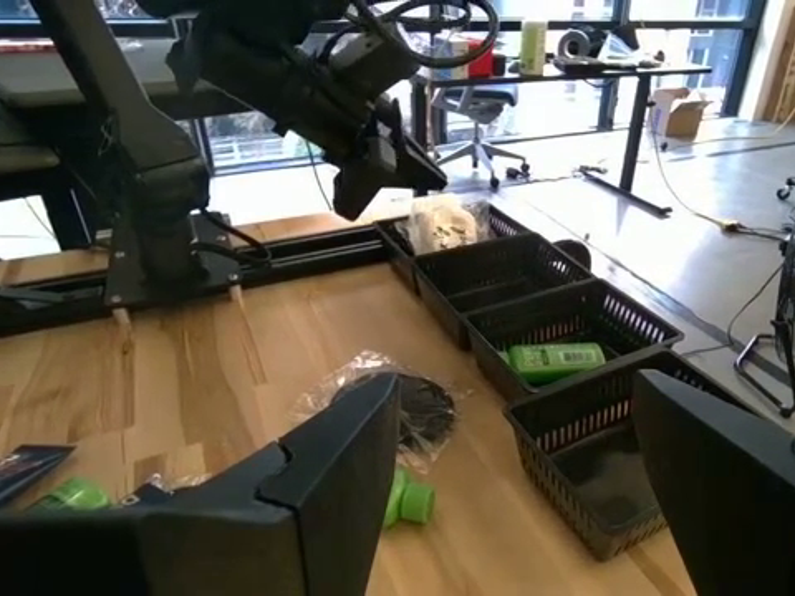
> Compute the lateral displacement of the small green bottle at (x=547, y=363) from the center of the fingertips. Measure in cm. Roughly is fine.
right: 5
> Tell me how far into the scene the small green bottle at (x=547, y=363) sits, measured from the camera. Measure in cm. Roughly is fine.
45
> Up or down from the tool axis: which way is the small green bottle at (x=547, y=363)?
down
